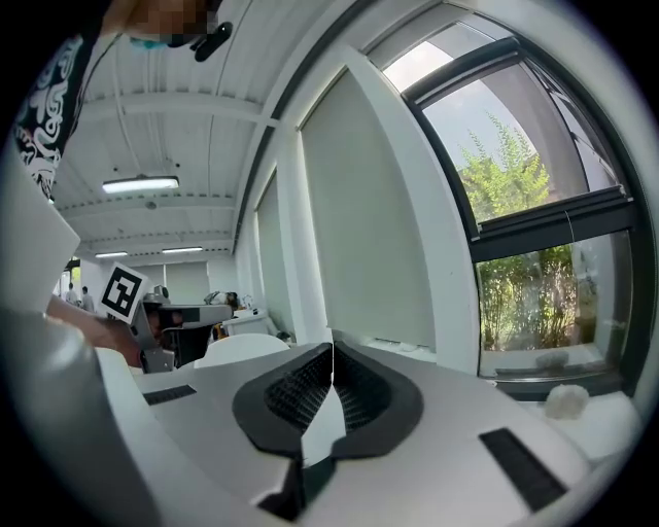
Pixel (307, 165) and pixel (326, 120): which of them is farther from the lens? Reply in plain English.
Ranking pixel (307, 165) and pixel (326, 120) by depth, the farther comes out as pixel (307, 165).
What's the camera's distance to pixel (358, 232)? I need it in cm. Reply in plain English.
Pixel (358, 232) is at a depth of 81.5 cm.
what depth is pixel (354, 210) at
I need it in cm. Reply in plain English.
The range from the camera to pixel (354, 210) is 82.6 cm.
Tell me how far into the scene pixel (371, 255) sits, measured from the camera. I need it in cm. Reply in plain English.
Pixel (371, 255) sits 76.2 cm from the camera.
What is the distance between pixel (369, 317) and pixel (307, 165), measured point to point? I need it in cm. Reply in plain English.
From pixel (369, 317) to pixel (307, 165) it is 128.7 cm.
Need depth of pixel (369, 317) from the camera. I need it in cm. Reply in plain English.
The range from the camera to pixel (369, 317) is 79.5 cm.
